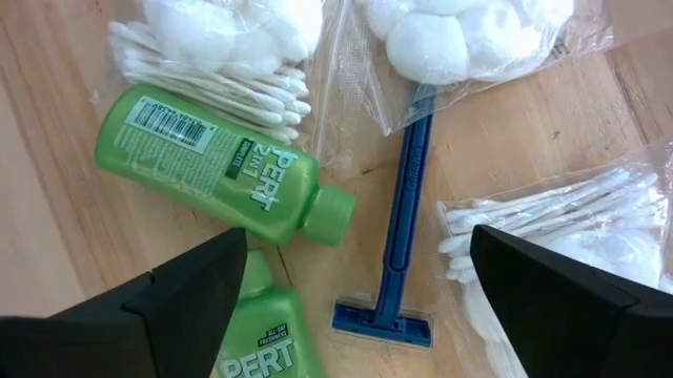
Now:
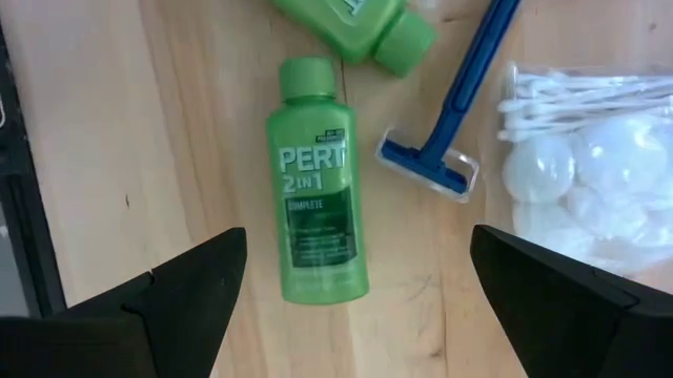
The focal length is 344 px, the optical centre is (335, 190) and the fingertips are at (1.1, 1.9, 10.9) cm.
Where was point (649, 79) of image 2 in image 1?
[574, 188]
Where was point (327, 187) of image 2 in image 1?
out of view
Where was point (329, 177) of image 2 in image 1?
out of view
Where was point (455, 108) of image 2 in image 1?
[395, 268]
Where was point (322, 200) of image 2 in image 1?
out of view
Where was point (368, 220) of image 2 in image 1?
out of view
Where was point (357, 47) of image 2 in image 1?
[281, 232]
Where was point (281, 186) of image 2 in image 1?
out of view
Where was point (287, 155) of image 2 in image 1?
[232, 368]
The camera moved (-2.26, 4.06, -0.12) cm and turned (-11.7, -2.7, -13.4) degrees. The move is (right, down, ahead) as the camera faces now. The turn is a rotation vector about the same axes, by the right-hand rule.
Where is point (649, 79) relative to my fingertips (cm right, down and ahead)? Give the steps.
In image 1: (574, 188)
Lens distortion: small
Corrected for the turn = (574, 188) rotated by (11.7, 2.7, 13.4) degrees = (602, 176)
Shift in y = 176 - 79 = 97 px
Pixels from centre = 176 - 190 = -14 px
Depth = (focal length * move down - pixels from centre * move ahead) / shift = (344 * 4.06 - (-14) * (-0.12)) / 97 = (1396.64 - 1.68) / 97 = 1394.96 / 97 = 14.4 cm
Right of the camera ~ 13.4 cm
Down from the camera ~ -4.7 cm
From the fingertips = (right, down, depth) - fingertips = (13.4, -4.7, 14.4) - (1.1, 1.9, 10.9) = (12.3, -6.6, 3.5) cm
Between the fingers? no
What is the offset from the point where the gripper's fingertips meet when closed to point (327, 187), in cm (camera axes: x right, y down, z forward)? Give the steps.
In image 1: out of view, so can't triangulate
Depth by eye ~ 13.0 cm
Right of the camera = (x - centre x) * depth / focal length = (327 - 335) * 13.0 / 344 = -0.3 cm
Down from the camera = (y - centre y) * depth / focal length = (187 - 190) * 13.0 / 344 = -0.1 cm
From the fingertips = (right, down, depth) - fingertips = (-0.3, -0.1, 13.0) - (1.1, 1.9, 10.9) = (-1.4, -2.0, 2.1) cm
Between the fingers? no
